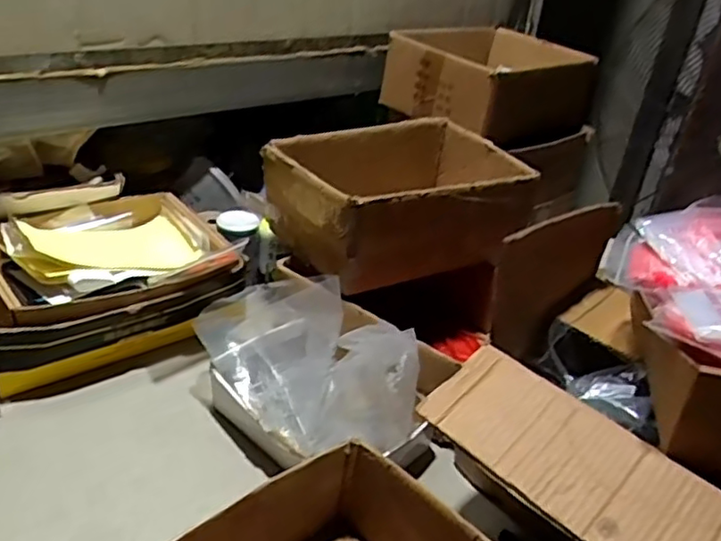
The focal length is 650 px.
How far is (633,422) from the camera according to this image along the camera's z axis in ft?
2.093

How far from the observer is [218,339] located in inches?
31.68

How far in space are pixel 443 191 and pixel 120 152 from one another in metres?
0.683

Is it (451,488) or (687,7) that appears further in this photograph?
(687,7)

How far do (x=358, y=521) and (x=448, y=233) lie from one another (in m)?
0.424

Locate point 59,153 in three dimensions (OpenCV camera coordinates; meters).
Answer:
(-0.452, -0.175, 0.977)

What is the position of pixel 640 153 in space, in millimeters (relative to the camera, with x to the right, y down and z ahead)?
(1000, -416, 2327)

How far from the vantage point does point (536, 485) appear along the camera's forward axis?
57.4 centimetres

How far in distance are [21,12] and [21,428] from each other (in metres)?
0.501

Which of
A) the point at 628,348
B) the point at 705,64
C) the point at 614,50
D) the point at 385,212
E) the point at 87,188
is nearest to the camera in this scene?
the point at 628,348

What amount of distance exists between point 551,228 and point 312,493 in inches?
14.41

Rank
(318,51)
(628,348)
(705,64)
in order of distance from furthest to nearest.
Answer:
(705,64) → (318,51) → (628,348)

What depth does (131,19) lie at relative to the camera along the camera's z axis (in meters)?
0.880

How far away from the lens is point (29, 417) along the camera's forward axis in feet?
2.583

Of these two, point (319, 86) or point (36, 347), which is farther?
point (319, 86)

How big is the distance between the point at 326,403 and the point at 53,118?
1.793ft

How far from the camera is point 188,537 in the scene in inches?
21.10

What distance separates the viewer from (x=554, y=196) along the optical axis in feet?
4.128

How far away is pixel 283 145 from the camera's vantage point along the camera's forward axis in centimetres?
89.9

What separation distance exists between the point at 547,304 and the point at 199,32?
62.4 cm

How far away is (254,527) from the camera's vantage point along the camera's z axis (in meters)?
0.600

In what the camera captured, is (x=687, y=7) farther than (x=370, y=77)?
Yes

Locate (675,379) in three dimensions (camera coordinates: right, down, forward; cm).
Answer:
(27.7, 9.6, 57.2)
